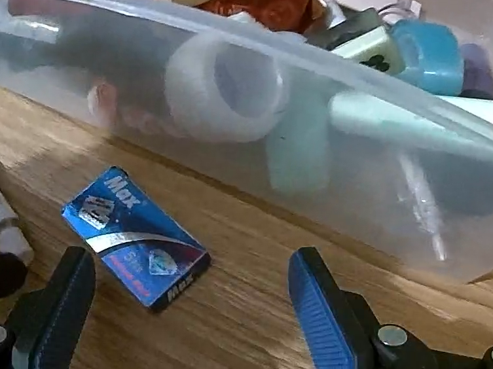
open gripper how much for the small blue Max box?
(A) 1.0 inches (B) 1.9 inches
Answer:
A
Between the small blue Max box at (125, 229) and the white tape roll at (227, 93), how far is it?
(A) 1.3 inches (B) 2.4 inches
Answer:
B
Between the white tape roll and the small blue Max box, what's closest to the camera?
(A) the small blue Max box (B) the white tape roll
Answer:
B
